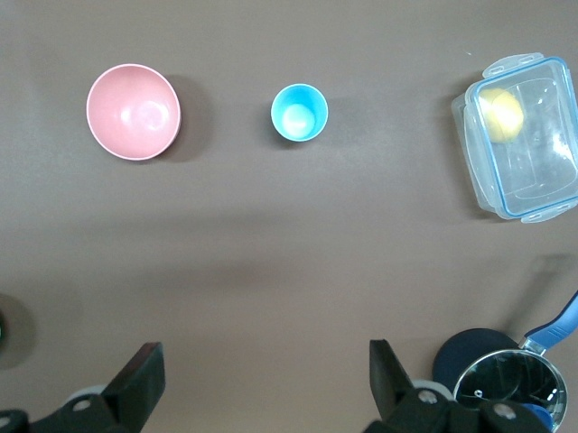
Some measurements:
Which border of the image, left or right, is farther from the pink bowl located at (133, 108)?
right
If the pink bowl located at (133, 108) were shoved to the right across the picture, would it head toward the middle or the edge?
the middle
